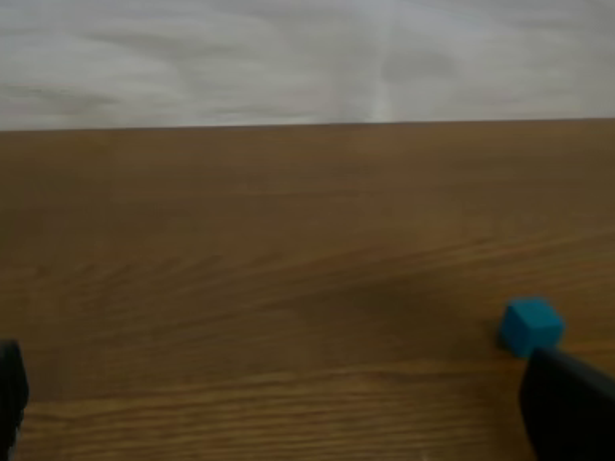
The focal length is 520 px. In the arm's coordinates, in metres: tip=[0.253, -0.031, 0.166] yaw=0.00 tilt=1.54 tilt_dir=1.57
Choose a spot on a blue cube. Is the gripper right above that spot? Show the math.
Blue cube: pixel (531, 326)
Spot straight below the gripper: below the picture
Offset right in the picture ≈ 0.166 m
Offset up in the picture ≈ 0.190 m
Picture right, in the arm's axes = (cos(yaw), sin(yaw)) = (cos(0.00), sin(0.00)) = (1.000, 0.000)
Picture up, in the arm's axes = (-sin(yaw), cos(yaw)) = (0.000, 1.000)
Move = offset right × picture right + offset up × picture up = 0.166 × (1.000, 0.000) + 0.190 × (0.000, 1.000) = (0.166, 0.190) m
Goal = tip + move = (0.253, -0.031) + (0.166, 0.190) = (0.419, 0.159) m
Distance to move = √(0.166² + 0.190²) = 0.252 m
Lined up (within 0.02 m)? 0.252 ≥ 0.02, so no
